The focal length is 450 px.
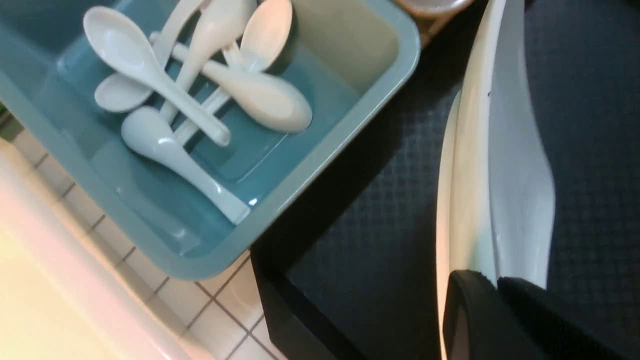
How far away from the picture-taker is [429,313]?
343 millimetres

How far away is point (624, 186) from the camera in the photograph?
349 millimetres

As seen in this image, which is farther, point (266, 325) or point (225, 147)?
point (225, 147)

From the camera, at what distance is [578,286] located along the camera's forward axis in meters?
0.337

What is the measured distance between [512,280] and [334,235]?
256mm

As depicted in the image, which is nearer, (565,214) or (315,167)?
(315,167)

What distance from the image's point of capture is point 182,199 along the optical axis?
0.376 m

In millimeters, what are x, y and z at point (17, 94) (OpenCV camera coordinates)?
(-211, -63, 315)

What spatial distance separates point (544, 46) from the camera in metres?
0.378

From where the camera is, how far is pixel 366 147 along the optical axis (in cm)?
37.3

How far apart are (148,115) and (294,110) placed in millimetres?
123

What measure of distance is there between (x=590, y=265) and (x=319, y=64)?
268 mm

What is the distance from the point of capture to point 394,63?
0.297 m

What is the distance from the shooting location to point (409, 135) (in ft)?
1.222

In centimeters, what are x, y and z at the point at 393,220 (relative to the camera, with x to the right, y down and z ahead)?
(5.7, 2.8, 35.9)

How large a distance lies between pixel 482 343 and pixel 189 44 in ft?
1.273
